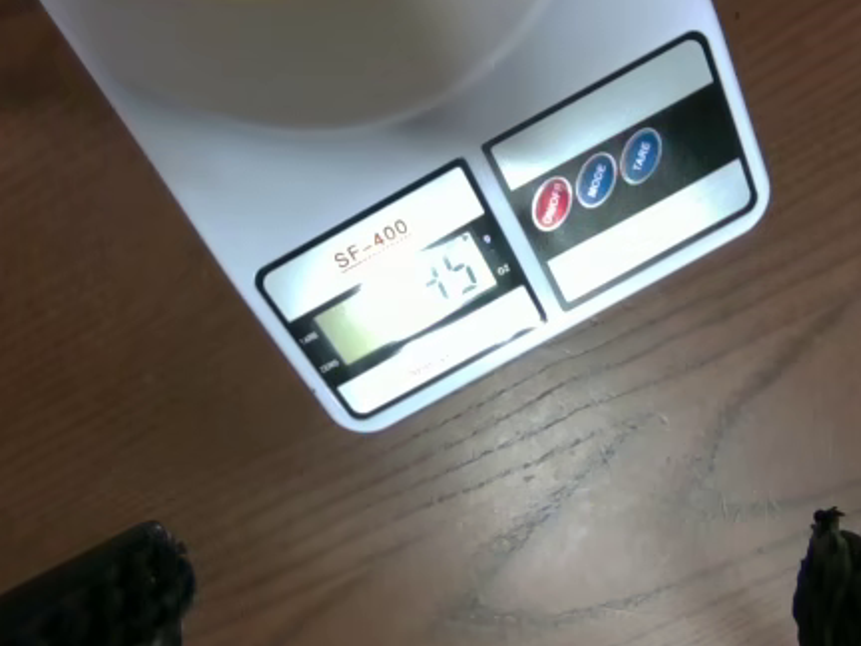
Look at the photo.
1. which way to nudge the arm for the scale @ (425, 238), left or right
left
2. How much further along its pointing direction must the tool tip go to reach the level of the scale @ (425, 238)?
106 millimeters
